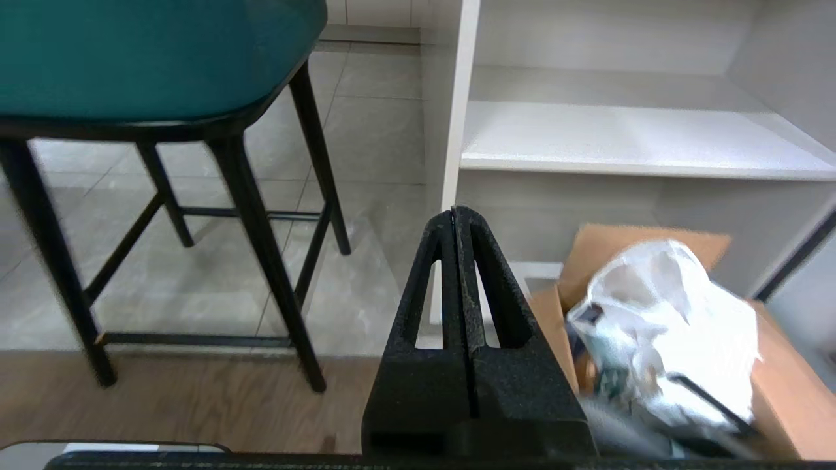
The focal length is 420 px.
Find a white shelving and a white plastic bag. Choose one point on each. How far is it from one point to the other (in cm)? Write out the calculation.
White shelving: pixel (570, 121), depth: about 64.9 cm
White plastic bag: pixel (660, 322), depth: about 62.5 cm
Difference in the image plane: about 33.0 cm
Depth difference = 64.9 - 62.5 = 2.4 cm
Distance = sqrt(difference in the image plane^2 + depth difference^2) = sqrt(33.0^2 + 2.4^2) = 33.1 cm
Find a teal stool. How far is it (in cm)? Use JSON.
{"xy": [146, 74], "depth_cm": 38.2}
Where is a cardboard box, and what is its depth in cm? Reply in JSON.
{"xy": [793, 402], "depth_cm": 59.0}
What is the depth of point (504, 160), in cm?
56.6
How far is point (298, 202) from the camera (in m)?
1.235
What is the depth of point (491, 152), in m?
0.571
